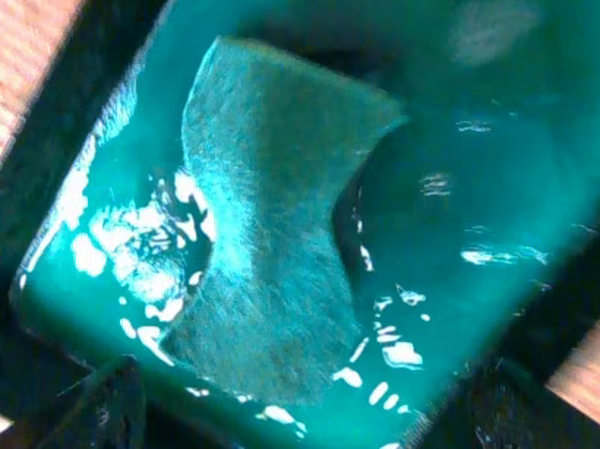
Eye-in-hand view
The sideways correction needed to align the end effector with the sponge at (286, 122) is 0.7 cm left.
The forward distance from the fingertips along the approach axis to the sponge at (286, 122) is 8.0 cm.
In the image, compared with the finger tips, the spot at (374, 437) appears lower.
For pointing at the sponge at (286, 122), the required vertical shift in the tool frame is up.
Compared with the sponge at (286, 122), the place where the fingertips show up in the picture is lower.
